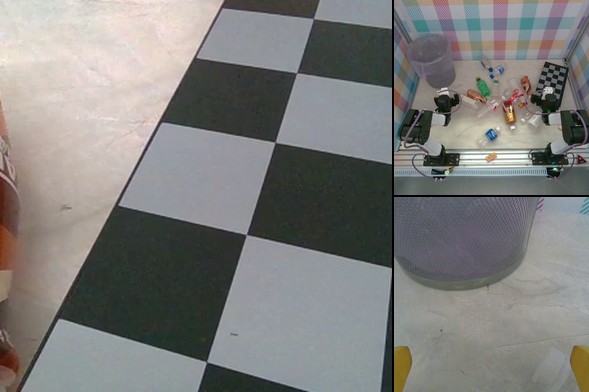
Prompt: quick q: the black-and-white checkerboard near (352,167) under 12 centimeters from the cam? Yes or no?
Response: No

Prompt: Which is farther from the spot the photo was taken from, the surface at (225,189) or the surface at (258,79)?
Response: surface at (258,79)

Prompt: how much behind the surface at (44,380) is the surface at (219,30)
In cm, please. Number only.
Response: 10

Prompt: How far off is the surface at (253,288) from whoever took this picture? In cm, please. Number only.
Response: 13

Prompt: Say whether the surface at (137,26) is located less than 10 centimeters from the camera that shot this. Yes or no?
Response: No

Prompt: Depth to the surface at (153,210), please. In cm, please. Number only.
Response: 15

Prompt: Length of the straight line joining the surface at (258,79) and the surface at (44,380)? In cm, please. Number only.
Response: 13

